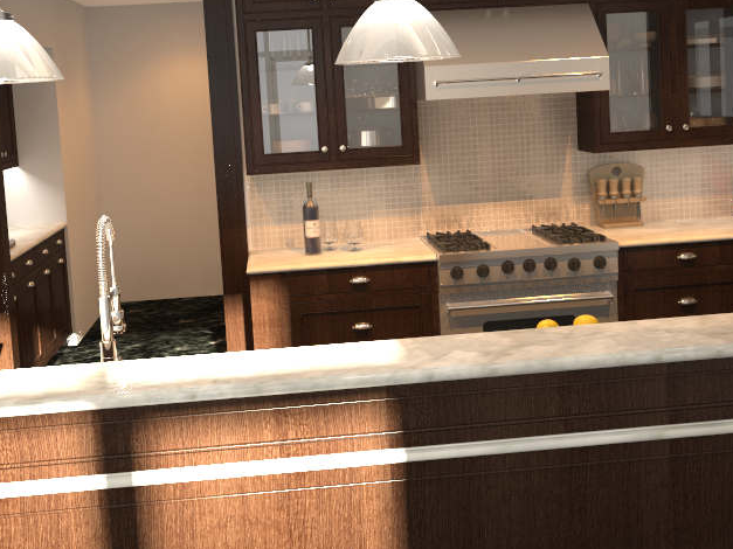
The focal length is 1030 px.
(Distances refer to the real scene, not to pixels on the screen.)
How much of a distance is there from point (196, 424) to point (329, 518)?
0.38m

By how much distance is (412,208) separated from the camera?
5694mm

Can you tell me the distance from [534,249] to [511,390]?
273 cm

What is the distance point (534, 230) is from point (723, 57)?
136cm

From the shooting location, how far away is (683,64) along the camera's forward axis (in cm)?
539

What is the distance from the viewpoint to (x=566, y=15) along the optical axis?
523cm

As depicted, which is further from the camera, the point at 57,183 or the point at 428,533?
the point at 57,183

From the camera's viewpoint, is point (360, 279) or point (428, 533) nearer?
point (428, 533)

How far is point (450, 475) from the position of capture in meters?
2.46

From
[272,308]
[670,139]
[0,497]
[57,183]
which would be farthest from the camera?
[57,183]

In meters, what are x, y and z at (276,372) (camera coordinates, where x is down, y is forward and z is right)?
(0.23, 2.45, -0.21)

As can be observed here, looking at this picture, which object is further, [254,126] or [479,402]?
[254,126]

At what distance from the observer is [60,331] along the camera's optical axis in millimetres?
7212

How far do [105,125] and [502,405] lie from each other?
712 centimetres

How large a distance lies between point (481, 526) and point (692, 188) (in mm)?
3834

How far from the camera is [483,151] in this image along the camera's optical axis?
18.6 ft

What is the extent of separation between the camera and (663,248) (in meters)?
5.24

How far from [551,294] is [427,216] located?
2.90 ft

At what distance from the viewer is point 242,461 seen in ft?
7.90

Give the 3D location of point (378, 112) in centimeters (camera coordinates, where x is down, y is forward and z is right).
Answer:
(-84, 530, 6)

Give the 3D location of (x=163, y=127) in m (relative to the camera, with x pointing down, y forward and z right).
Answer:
(-1.28, 8.95, -1.78)

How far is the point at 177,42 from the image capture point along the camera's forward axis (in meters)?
8.84

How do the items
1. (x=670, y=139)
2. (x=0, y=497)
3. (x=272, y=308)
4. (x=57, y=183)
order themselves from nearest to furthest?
(x=0, y=497), (x=272, y=308), (x=670, y=139), (x=57, y=183)
